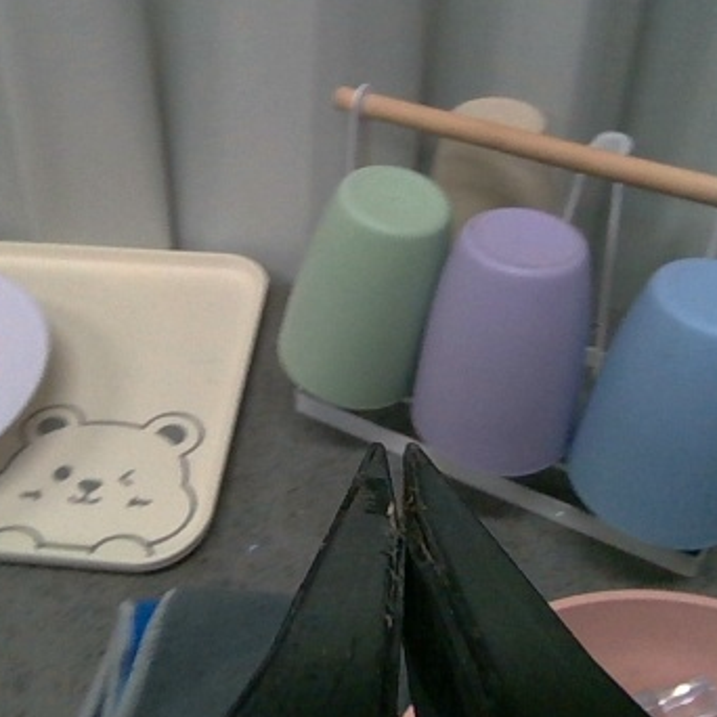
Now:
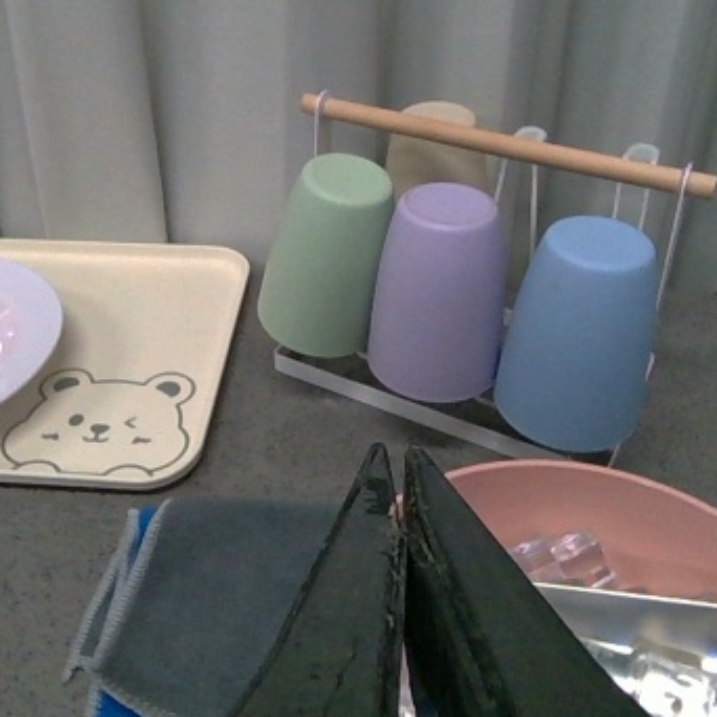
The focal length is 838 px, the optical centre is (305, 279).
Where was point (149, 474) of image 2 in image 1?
[148, 550]
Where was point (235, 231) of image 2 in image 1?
[252, 235]
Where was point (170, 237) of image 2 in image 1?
[176, 241]
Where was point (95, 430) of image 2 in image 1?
[84, 488]
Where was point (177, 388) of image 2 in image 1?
[182, 434]
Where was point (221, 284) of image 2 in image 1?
[234, 300]
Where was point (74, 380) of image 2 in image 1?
[61, 420]
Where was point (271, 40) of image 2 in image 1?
[298, 20]
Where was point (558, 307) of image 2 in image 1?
[668, 379]
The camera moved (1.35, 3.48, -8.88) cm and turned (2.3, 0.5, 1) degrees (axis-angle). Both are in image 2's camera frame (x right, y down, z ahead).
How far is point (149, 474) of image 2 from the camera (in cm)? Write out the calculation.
In image 1: (148, 550)
Lens distortion: small
Without the rotation = (148, 550) rotated by (-2.3, -0.5, -1) degrees = (143, 591)
Parallax in y = 591 − 474 = 117 px
Pixels from centre = 591 − 279 = 312 px
Depth = (focal length × move down − pixels from centre × move ahead) ÷ parallax = (838 × 3.48 − 312 × (-8.88)) ÷ 117 = (2916.24 − (-2770.56)) ÷ 117 = 5686.8 ÷ 117 = 48.6 cm
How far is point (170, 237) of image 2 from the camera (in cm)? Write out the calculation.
In image 1: (176, 241)
Lens distortion: small
Without the rotation = (176, 241) rotated by (-2.3, -0.5, -1) degrees = (168, 277)
Parallax in y = 277 − 237 = 40 px
Pixels from centre = 277 − 279 = -2 px
Depth = (focal length × move down − pixels from centre × move ahead) ÷ parallax = (838 × 3.48 − (-2) × (-8.88)) ÷ 40 = (2916.24 − 17.76) ÷ 40 = 2898.48 ÷ 40 = 72.5 cm
